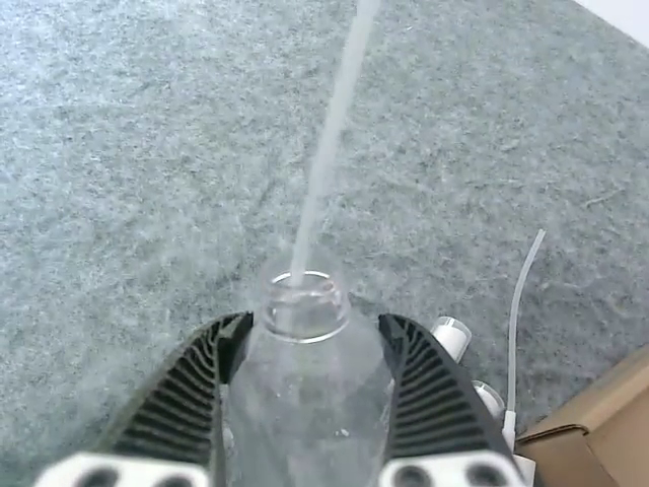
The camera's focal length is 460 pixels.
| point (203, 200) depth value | 251 mm |
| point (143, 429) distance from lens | 83 mm |
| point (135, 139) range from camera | 264 mm |
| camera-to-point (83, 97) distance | 276 mm |
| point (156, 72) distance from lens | 292 mm |
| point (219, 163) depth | 262 mm |
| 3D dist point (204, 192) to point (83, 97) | 101 mm |
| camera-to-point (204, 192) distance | 253 mm |
